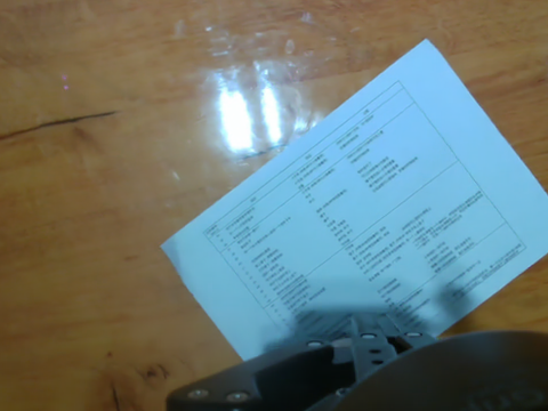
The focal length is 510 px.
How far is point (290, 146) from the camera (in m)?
0.45
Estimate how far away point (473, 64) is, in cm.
44.9
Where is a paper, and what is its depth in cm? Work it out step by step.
Position in the image: (396, 216)
Edges: (230, 341), (500, 135)
Apparent span = √((500 − 230)² + (341 − 135)²) = 340 px
True span ≈ 29.7 cm
Depth = focal length × true span ÷ apparent span = 510 × 29.7 ÷ 340 = 44.5 cm
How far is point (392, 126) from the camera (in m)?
0.45
